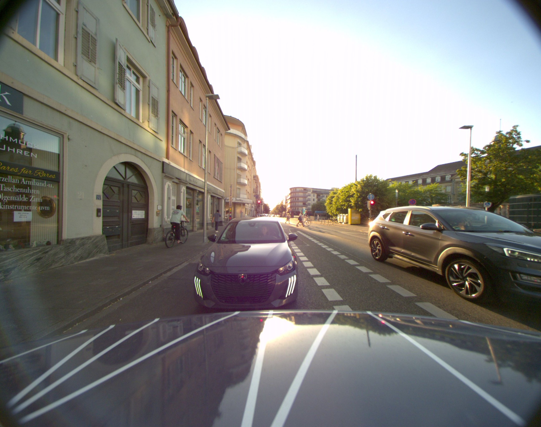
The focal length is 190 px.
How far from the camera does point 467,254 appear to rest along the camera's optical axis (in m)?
3.12

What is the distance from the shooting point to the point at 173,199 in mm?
10451

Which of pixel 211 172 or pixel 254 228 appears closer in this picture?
pixel 254 228

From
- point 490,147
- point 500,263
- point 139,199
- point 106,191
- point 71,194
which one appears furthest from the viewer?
point 490,147

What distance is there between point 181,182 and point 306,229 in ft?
40.9

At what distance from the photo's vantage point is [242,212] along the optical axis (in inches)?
1329

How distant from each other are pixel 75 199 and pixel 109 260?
213 centimetres

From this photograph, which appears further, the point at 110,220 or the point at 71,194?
the point at 110,220

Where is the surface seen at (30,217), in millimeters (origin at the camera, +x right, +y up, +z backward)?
(-5256, -42, -4148)

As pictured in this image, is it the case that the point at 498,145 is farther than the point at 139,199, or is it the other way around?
the point at 498,145

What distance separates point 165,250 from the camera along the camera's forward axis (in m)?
7.50

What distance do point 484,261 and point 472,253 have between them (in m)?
0.24

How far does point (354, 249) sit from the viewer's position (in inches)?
332

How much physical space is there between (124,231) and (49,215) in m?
2.59

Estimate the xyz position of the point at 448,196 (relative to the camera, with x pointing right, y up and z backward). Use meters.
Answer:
(69.38, 7.40, -74.33)

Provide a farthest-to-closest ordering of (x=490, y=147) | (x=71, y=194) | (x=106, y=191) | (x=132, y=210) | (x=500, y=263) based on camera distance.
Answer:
(x=490, y=147)
(x=132, y=210)
(x=106, y=191)
(x=71, y=194)
(x=500, y=263)

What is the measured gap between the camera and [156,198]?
8.62 m

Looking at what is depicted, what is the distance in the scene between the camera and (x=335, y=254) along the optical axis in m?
7.54

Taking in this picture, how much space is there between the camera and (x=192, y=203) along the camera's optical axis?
15870 millimetres

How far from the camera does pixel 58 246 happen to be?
4672mm

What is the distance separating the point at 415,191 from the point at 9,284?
80.6 metres

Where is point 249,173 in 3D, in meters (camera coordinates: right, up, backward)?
(-5.32, 10.37, -46.64)

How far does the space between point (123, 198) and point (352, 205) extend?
2724cm
